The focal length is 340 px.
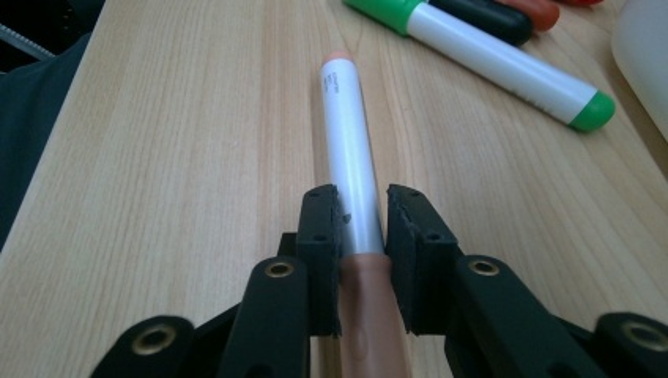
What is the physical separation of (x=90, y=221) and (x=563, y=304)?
0.155m

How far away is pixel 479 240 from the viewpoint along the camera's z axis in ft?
0.371

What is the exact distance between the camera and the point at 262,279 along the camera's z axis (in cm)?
6.4

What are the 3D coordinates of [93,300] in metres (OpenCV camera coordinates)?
(-0.073, 0.034, 0.103)

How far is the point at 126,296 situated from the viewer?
0.340ft

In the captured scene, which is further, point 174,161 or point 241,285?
point 174,161

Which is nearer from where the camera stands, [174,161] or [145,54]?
[174,161]

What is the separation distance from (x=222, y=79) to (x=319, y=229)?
104mm

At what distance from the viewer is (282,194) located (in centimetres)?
12.1

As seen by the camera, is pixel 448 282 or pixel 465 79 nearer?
pixel 448 282

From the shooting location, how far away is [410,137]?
134 millimetres

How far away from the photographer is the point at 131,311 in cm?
10.1

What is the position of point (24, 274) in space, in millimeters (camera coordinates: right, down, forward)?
(-97, 27, 107)

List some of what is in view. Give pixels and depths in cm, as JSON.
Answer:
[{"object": "brown-capped marker", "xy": [352, 169], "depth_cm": 10.0}]

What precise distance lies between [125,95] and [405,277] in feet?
0.456

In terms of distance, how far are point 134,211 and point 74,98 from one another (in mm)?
67

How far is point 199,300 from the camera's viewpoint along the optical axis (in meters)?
0.104

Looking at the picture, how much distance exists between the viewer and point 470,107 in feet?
0.464
